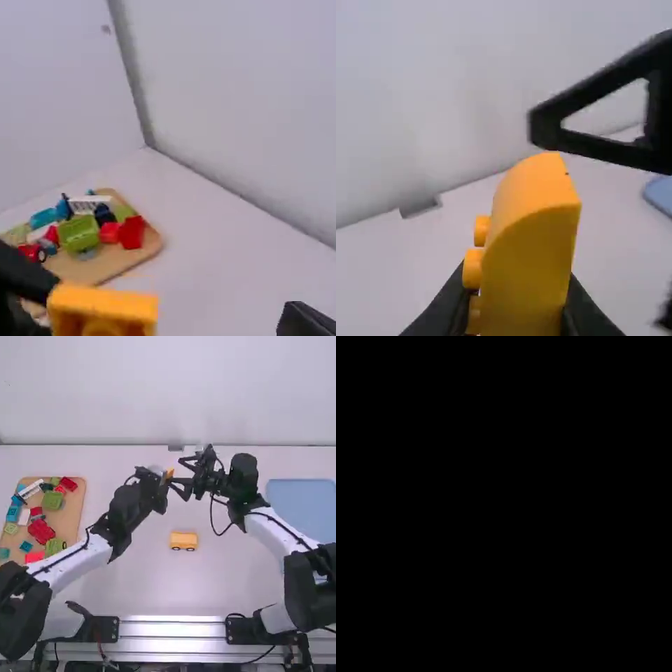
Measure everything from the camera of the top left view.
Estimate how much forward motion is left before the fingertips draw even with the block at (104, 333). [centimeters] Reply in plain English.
Depth-wise, along the approach, the block at (104, 333) lies in front of the fingers by 0.7 cm.
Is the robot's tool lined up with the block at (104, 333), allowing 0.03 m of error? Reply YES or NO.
YES
